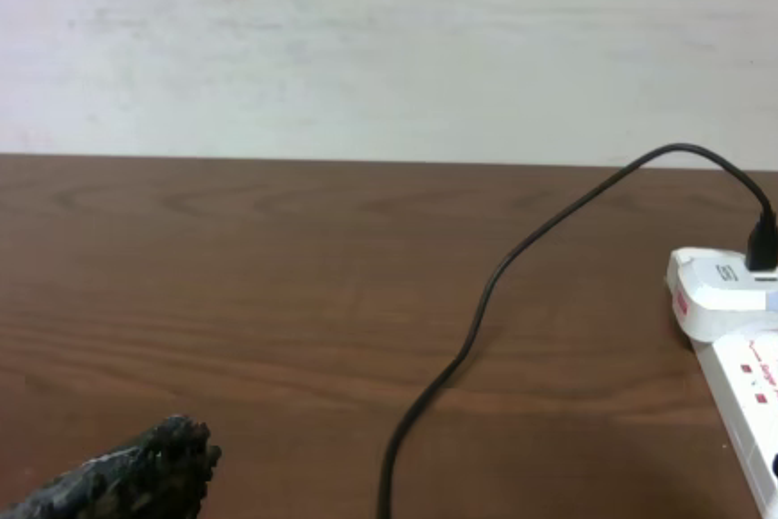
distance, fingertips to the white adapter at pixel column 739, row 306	27.3cm
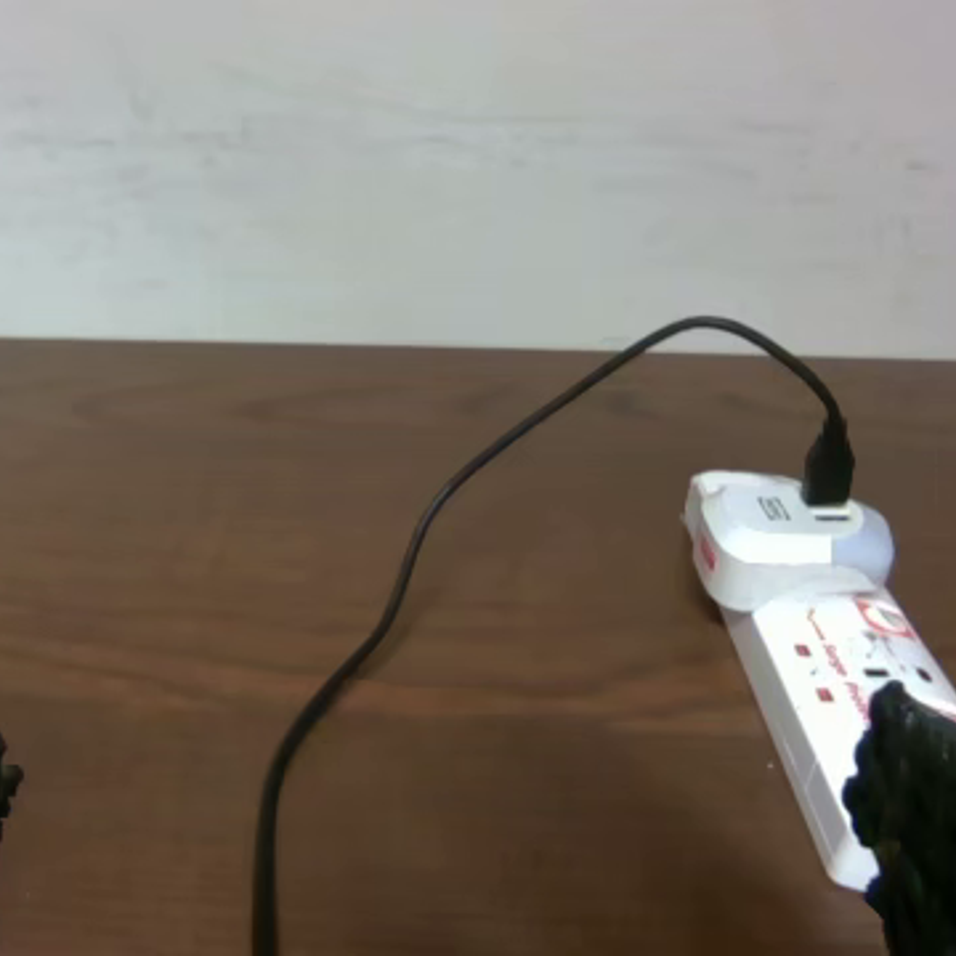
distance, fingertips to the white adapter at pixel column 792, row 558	27.3cm
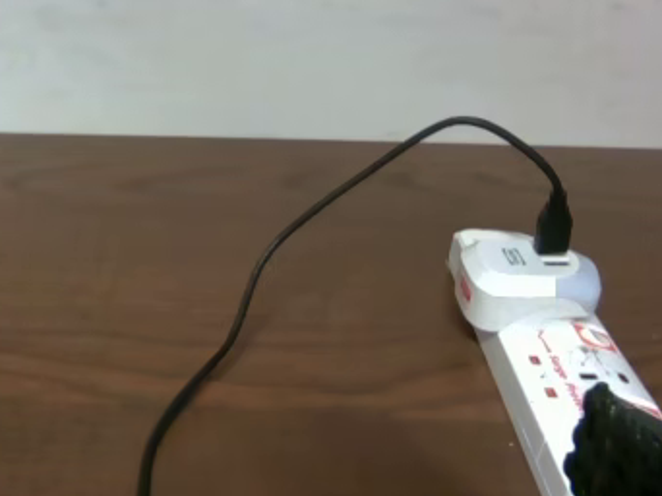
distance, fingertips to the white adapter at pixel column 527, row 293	27.3cm
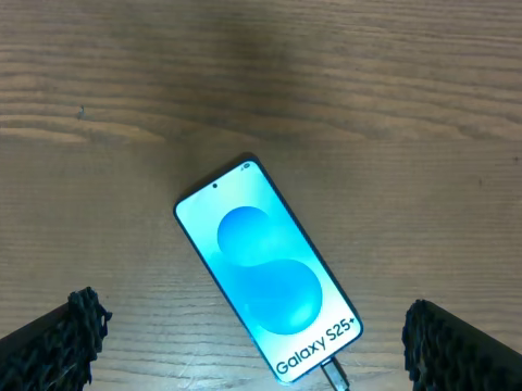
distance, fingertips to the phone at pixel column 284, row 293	16.9cm
